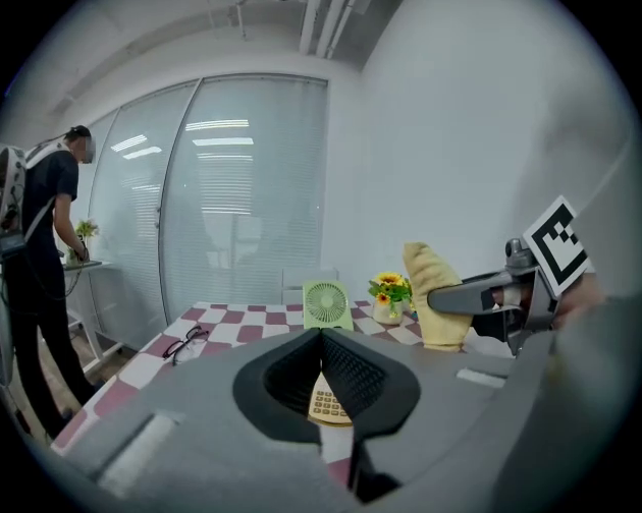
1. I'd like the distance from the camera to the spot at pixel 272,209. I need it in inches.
Looks like 34.4 in.
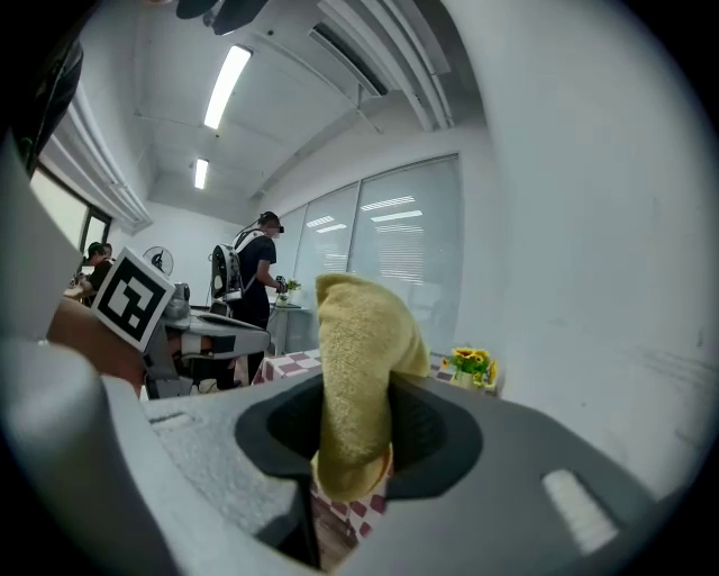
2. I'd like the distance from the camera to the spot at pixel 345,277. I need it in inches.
Looks like 4.7 in.
